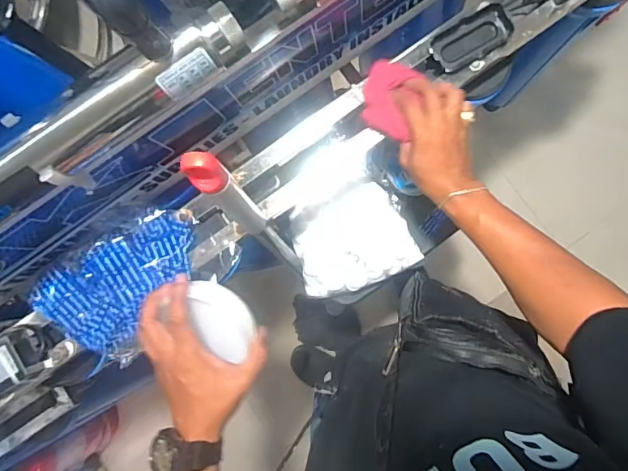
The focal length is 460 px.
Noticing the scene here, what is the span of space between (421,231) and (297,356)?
941 mm

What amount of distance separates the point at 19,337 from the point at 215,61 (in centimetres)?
46.3

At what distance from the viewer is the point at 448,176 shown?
55.7 centimetres

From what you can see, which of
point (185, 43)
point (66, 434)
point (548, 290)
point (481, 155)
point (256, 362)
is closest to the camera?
point (185, 43)

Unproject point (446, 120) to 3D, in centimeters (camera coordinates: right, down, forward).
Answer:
(16.4, -14.1, 54.8)

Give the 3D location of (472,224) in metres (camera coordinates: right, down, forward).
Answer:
(0.190, -0.013, 0.537)

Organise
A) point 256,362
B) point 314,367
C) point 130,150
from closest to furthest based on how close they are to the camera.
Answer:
1. point 256,362
2. point 130,150
3. point 314,367

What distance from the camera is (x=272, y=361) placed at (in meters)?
1.642

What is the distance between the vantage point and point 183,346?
49.5 centimetres

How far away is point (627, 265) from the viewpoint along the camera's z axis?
1.426m

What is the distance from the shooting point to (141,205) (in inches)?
24.53

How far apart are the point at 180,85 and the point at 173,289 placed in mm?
209

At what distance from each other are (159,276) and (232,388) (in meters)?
0.192

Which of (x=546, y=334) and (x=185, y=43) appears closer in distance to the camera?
(x=185, y=43)

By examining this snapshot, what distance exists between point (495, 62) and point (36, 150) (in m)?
0.561

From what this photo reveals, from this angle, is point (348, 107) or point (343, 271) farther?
point (343, 271)

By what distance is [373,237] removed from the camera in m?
0.777

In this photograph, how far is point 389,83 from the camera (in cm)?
57.4

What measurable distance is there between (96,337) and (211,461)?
0.236 meters

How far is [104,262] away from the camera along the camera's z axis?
61.6 centimetres

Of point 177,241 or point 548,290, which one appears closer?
point 548,290

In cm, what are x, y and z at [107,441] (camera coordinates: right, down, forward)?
(-68.3, 68.5, 162.5)

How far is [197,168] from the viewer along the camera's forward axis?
1.286ft
